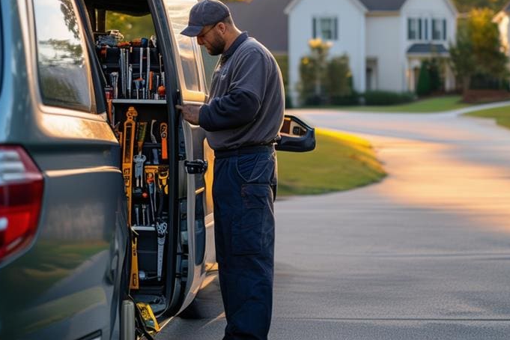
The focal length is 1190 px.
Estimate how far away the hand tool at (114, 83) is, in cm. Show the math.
Edge pixels: (113, 71), (113, 99)
Actual size parallel to the image plane ≈ 17.3 cm
Size in the image = 99 - 71 = 28 px
Distance from the camera = focal length · actual size / size in the image = 1190 · 17.3 / 28 = 735.2 cm
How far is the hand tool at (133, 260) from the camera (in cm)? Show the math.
Edge pixels: (136, 233), (134, 290)
Actual size parallel to the image plane ≈ 34.0 cm
Size in the image = √((136 - 134)² + (290 - 233)²) = 57 px
Distance from the camera = focal length · actual size / size in the image = 1190 · 34.0 / 57 = 709.8 cm
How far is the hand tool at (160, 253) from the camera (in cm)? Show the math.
Edge pixels: (161, 222), (161, 279)
Actual size parallel to the image plane ≈ 34.7 cm
Size in the image = 279 - 222 = 57 px
Distance from the camera = focal length · actual size / size in the image = 1190 · 34.7 / 57 = 724.4 cm
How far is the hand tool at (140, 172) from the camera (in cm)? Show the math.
Edge pixels: (141, 152), (136, 186)
Actual size parallel to the image plane ≈ 21.5 cm
Size in the image = √((141 - 136)² + (186 - 152)²) = 34 px
Distance from the camera = focal length · actual size / size in the image = 1190 · 21.5 / 34 = 752.5 cm
